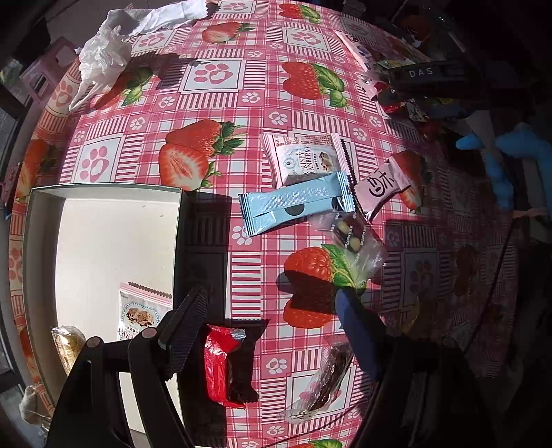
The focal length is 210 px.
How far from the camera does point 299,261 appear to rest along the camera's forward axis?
0.617 feet

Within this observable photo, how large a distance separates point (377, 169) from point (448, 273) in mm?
183

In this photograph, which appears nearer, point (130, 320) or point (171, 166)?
point (130, 320)

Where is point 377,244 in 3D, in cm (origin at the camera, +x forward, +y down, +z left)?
(19.9, 1.0, -10.8)

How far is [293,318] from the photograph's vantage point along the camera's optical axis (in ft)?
0.60

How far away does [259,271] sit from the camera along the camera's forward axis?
0.18m

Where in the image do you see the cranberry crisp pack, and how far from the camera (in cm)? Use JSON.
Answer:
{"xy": [141, 317], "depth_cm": 14.8}

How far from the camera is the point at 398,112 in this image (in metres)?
0.23

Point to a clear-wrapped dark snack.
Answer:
(324, 383)

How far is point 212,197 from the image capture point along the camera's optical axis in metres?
0.18

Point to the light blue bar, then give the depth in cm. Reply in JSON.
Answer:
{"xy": [297, 203], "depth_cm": 18.3}

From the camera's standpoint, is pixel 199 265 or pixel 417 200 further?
pixel 417 200

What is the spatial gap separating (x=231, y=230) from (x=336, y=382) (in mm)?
182

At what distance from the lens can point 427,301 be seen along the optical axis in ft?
0.69

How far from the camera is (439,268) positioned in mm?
218

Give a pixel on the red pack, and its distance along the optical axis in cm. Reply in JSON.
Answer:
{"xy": [221, 365], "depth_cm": 14.9}

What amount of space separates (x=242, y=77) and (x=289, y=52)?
9.2 cm

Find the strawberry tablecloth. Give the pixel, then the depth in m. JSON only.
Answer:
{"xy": [207, 79], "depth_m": 0.198}

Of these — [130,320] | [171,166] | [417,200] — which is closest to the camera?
[130,320]

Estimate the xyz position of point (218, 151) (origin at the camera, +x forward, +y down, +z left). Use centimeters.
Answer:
(18.9, -7.9, 5.1)

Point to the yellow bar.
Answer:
[67, 341]

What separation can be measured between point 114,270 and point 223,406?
16.9 centimetres

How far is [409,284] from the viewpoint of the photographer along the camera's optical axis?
207 mm
